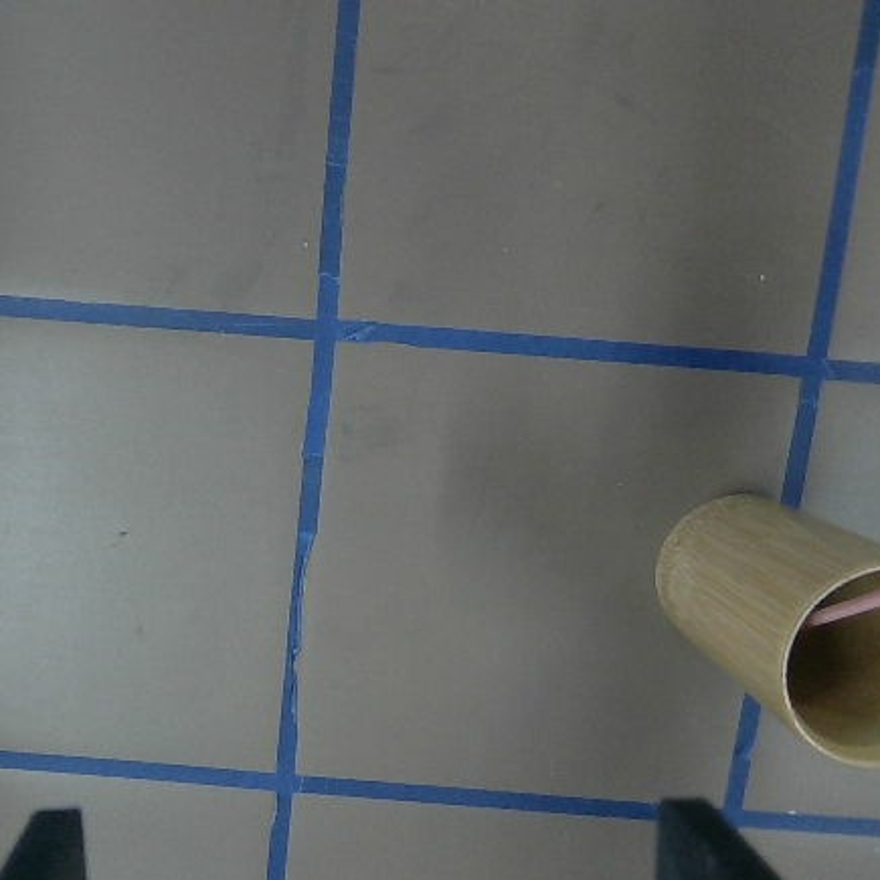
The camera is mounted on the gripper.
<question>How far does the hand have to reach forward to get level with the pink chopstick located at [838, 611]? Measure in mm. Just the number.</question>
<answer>226</answer>
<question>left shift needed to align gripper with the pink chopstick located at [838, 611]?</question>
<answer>no</answer>
